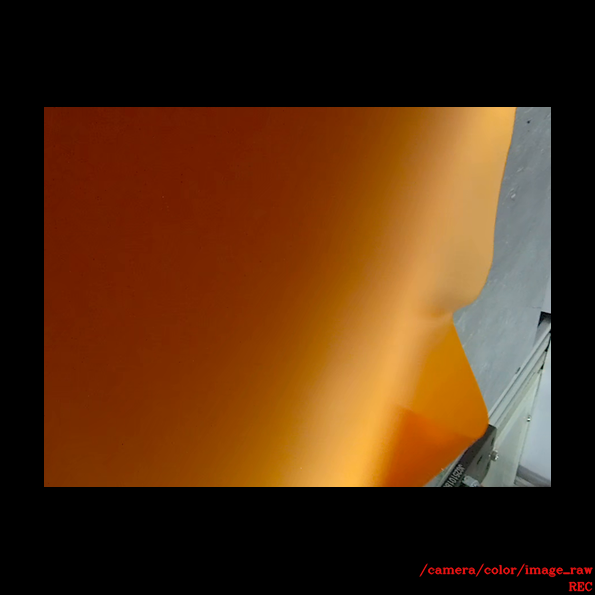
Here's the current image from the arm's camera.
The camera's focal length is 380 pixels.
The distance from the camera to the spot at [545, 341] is 62.6 cm.
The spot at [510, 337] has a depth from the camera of 45.6 cm.
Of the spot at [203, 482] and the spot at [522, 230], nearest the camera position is the spot at [203, 482].
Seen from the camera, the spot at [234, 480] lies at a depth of 10.9 cm.
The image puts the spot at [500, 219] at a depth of 32.5 cm.
